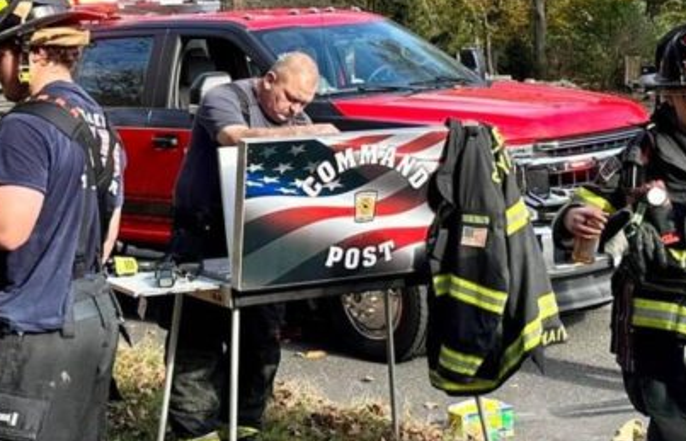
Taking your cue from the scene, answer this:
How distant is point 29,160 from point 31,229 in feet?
0.58

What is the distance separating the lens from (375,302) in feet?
26.1

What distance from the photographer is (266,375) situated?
18.9ft

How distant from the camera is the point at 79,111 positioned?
3509 millimetres

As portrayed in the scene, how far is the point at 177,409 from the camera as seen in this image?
5642 millimetres

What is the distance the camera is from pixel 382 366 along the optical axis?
7821 millimetres

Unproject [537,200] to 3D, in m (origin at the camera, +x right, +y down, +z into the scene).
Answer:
(1.09, -0.12, 7.41)

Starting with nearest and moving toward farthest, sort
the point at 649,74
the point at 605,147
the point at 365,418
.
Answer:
the point at 649,74 < the point at 365,418 < the point at 605,147

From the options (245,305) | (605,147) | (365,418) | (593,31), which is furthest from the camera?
(593,31)

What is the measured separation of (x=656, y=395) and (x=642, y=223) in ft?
1.79

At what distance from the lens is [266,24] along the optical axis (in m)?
8.56

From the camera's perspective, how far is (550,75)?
131 feet

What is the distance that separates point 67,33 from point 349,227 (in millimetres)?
2077

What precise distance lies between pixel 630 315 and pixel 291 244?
1537 millimetres

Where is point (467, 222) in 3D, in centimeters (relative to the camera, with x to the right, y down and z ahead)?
(46, 1, 485)

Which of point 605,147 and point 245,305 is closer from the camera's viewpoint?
point 245,305

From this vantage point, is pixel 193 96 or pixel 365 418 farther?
pixel 193 96

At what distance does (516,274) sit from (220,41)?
4.25m

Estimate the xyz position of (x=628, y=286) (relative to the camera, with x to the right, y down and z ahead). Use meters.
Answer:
(0.91, 0.21, 4.22)

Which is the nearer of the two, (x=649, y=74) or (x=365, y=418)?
(x=649, y=74)

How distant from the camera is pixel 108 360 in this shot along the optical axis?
3.63 metres

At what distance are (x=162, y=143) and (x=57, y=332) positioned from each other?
528cm

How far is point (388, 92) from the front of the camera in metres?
8.29
